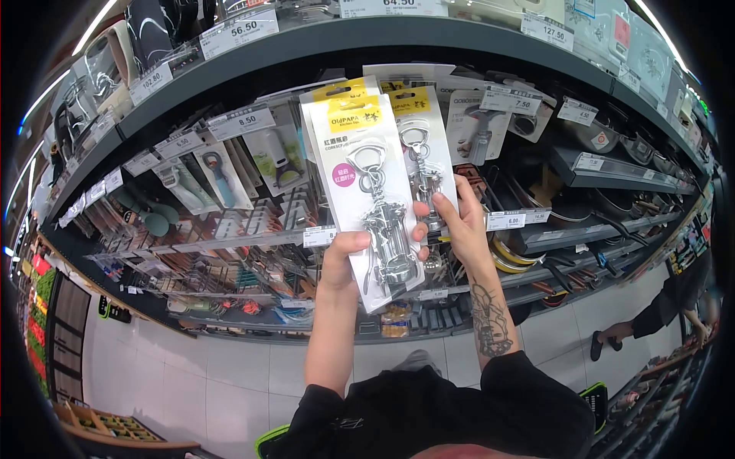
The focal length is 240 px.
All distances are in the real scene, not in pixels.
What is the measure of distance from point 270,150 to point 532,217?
579 millimetres

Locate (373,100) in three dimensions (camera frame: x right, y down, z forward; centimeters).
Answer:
(0.5, -14.4, 22.8)

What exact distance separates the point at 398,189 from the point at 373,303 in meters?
0.13

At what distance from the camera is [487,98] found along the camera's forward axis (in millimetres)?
250

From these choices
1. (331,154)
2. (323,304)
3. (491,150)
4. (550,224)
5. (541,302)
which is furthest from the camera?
(541,302)

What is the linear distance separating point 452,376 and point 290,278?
3.920 ft

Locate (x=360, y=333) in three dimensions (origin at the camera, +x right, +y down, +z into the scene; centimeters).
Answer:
(-4.7, 59.5, 131.7)

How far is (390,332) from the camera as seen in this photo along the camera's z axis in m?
1.34

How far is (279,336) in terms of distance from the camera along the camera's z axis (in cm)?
134.7

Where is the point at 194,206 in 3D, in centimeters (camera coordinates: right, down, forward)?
(-42.9, -6.7, 46.3)

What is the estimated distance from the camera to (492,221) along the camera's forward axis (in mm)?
454

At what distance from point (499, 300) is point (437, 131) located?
279mm

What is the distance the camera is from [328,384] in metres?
0.33

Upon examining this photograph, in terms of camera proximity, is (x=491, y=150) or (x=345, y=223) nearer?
(x=345, y=223)

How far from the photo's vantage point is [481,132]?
0.36 meters

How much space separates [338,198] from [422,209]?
9.2 cm

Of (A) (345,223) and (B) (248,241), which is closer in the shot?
(A) (345,223)

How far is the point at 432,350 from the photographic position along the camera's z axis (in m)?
1.35

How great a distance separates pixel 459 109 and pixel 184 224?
0.81 metres

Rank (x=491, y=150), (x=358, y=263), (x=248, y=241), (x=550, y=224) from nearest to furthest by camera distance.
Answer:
(x=358, y=263) → (x=491, y=150) → (x=248, y=241) → (x=550, y=224)

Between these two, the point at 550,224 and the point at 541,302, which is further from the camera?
the point at 541,302

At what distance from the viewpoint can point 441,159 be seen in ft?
1.02

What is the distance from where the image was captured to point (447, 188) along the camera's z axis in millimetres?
319
